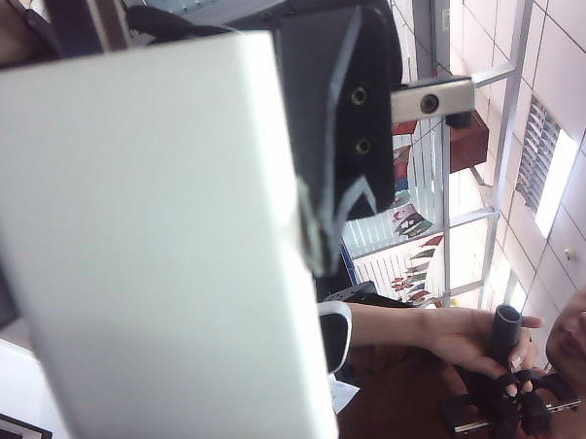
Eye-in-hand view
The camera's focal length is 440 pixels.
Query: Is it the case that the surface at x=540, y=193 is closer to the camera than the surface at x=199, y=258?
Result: Nope.
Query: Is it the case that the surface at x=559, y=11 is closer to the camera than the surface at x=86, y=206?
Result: Nope.
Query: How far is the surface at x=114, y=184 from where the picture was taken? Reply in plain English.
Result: 72 mm from the camera.
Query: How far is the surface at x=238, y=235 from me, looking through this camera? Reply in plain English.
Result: It's roughly 76 mm from the lens.
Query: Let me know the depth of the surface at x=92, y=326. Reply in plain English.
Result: The camera is 78 mm from the surface at x=92, y=326.
